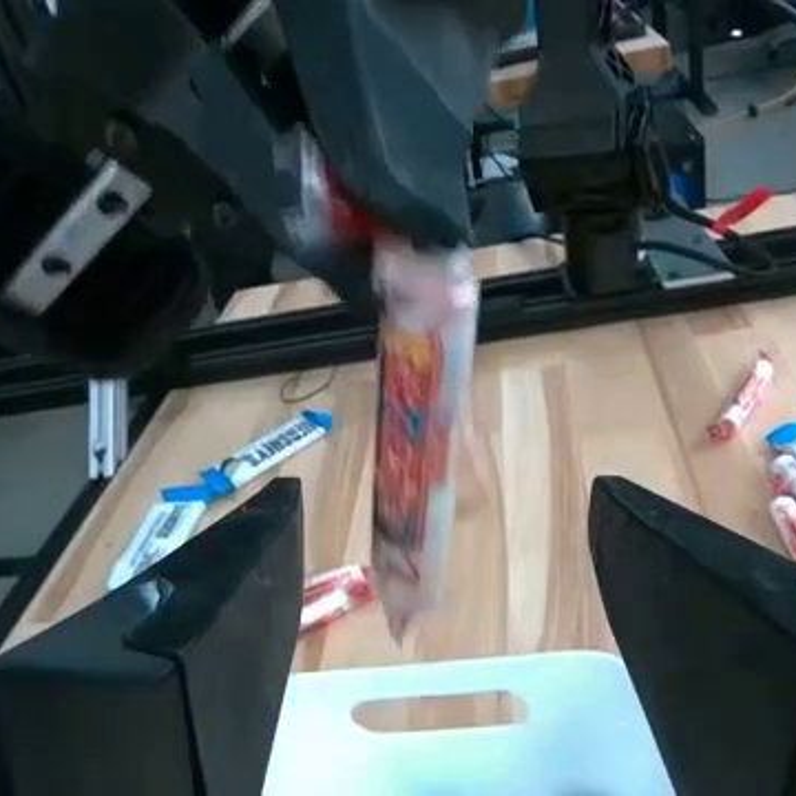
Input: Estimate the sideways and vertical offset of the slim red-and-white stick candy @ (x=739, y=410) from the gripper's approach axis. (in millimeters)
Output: right: 178 millimeters and down: 95 millimeters
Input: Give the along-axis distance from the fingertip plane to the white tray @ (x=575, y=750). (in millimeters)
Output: 74 millimeters
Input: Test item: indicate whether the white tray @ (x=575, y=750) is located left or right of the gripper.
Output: right
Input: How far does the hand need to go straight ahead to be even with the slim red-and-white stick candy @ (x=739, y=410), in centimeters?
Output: 27.4 centimeters
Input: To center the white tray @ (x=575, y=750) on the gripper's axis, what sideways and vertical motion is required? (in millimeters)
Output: right: 45 millimeters and down: 129 millimeters
